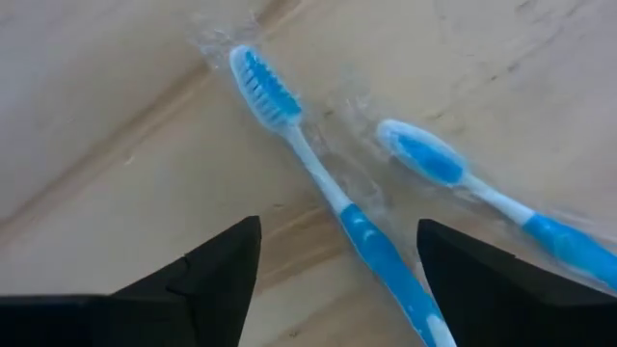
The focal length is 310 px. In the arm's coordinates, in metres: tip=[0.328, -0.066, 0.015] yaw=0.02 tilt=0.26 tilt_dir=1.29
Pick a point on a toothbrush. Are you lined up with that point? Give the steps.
Toothbrush: at (271, 100)
Where the gripper would land: (332, 218)
Gap right in the picture ~ -0.024 m
Gap up in the picture ~ 0.045 m
Picture right, in the arm's axes = (cos(yaw), sin(yaw)) = (cos(0.02), sin(0.02)) = (1.000, 0.020)
Picture up, in the arm's axes = (-sin(yaw), cos(yaw)) = (-0.020, 1.000)
Move = gap right * picture right + gap up * picture up = -0.024 * (1.000, 0.020) + 0.045 * (-0.020, 1.000) = (-0.025, 0.045) m
New position = tip + move = (0.328, -0.066) + (-0.025, 0.045) = (0.303, -0.021) m
Distance to move = sqrt((-0.025)**2 + 0.045**2) = 0.051 m
Lined up (within 0.02 m)? 0.051 >= 0.02, so no
